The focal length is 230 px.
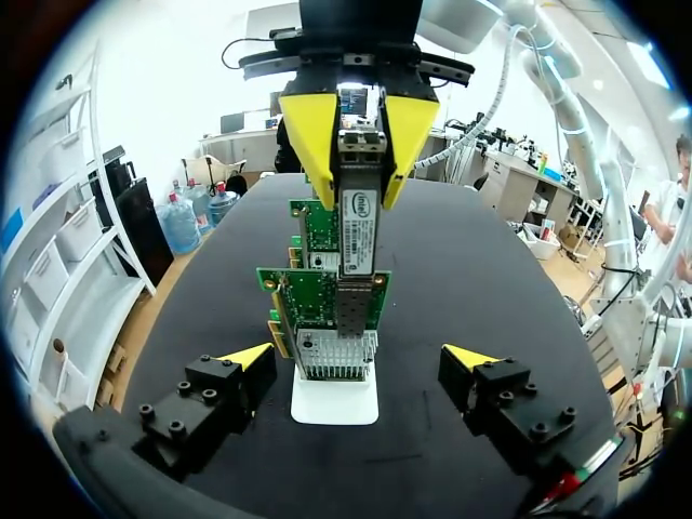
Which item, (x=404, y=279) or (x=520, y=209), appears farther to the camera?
(x=520, y=209)

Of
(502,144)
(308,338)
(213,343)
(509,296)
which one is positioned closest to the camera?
(308,338)

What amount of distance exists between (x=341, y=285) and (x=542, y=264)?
237.5 cm

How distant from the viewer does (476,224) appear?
1.570 feet

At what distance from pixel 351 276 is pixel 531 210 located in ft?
7.881

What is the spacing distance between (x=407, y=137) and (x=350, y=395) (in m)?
0.209

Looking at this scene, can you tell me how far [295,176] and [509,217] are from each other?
1.972m

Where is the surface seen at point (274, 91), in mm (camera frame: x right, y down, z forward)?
(-1071, -2246, 2177)

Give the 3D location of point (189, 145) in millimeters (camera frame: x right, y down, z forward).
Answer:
(-1868, -1333, 1774)

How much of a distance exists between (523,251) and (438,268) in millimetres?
258

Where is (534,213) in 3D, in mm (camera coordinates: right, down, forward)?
(1826, -522, 1767)

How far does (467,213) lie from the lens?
1.700 feet

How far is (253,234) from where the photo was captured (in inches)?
15.20

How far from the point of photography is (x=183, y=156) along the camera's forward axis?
1713 millimetres

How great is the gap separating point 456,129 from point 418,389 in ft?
8.436

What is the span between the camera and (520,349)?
0.229m

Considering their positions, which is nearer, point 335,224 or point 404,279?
point 335,224

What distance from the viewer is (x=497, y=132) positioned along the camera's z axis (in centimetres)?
153.9

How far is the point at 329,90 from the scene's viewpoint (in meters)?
0.093

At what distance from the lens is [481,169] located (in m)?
1.851

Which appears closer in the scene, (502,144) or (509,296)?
(509,296)

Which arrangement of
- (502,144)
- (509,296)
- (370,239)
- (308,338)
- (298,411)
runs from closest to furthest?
1. (370,239)
2. (308,338)
3. (298,411)
4. (509,296)
5. (502,144)

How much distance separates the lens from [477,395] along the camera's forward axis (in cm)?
6.4
